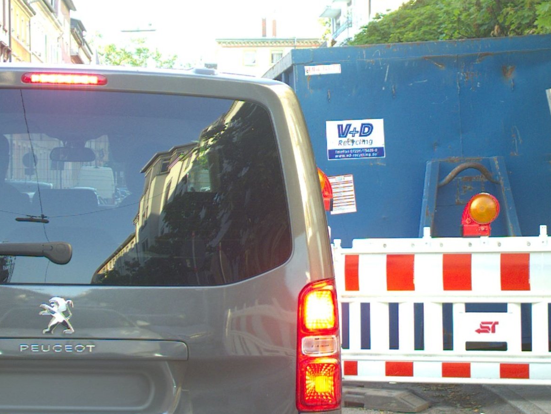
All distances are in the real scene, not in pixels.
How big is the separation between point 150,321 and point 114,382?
0.21m

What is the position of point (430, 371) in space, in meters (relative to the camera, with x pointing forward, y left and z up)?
(10.92, -1.05, -1.11)

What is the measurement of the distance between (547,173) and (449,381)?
7.65ft

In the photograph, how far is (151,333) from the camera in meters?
4.83

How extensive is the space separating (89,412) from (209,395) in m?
0.37

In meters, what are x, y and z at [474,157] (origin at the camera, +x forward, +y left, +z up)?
(12.39, -1.53, 0.38)

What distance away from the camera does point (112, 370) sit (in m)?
4.79

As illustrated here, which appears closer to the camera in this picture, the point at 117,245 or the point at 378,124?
the point at 117,245

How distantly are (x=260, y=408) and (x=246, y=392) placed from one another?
0.21 ft

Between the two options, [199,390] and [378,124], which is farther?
[378,124]

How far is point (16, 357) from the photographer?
15.6ft

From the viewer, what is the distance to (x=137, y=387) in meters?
4.82

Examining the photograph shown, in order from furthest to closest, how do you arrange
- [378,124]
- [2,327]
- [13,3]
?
[13,3] > [378,124] > [2,327]

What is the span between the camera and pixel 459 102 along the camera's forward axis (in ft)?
40.5

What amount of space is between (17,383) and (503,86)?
8.20 metres

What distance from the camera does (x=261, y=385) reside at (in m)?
4.90

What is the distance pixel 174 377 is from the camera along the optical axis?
15.9ft

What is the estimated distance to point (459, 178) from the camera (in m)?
12.3

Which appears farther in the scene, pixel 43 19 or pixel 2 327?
pixel 43 19

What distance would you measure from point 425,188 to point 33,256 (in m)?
7.75

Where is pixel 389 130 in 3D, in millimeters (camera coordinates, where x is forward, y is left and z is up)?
(12329, -873, 582)

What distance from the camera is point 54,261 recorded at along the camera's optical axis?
472 cm

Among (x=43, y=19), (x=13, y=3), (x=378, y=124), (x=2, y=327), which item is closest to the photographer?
(x=2, y=327)
